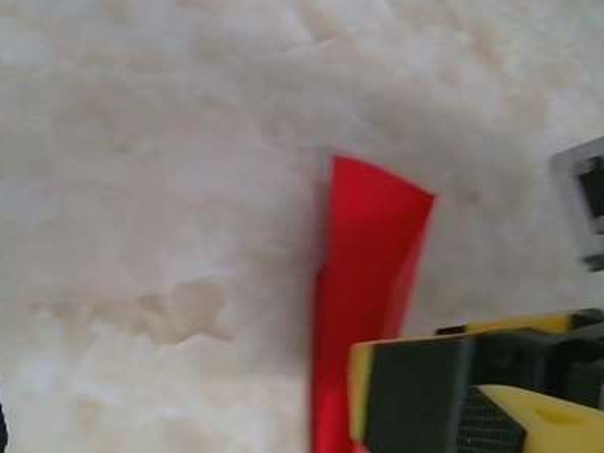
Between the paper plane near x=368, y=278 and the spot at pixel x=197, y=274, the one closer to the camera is the spot at pixel x=197, y=274.
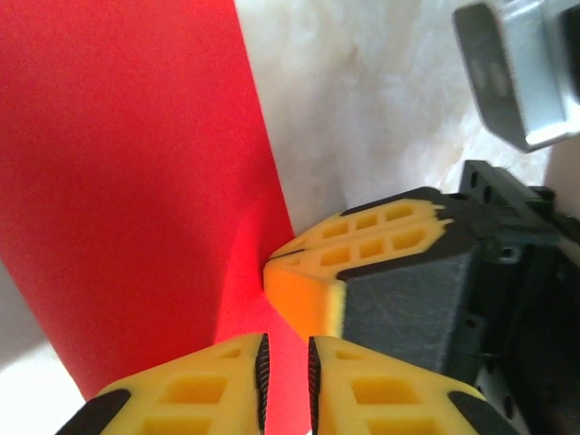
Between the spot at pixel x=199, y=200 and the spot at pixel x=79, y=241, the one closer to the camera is the spot at pixel x=79, y=241.
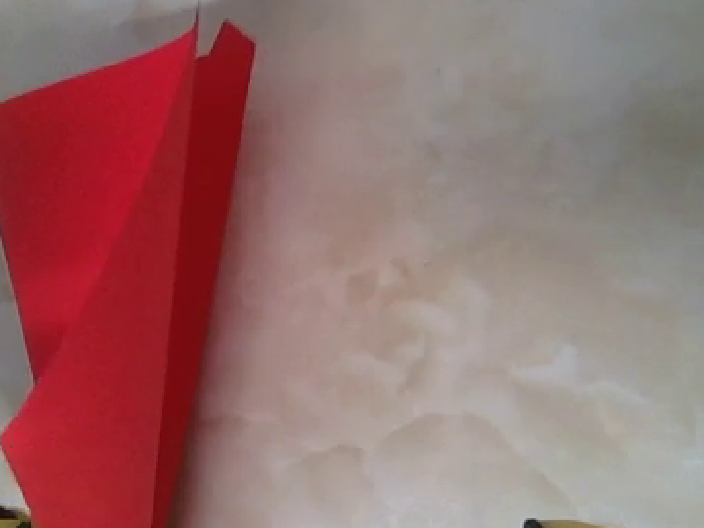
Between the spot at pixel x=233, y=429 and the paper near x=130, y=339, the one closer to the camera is the paper near x=130, y=339.
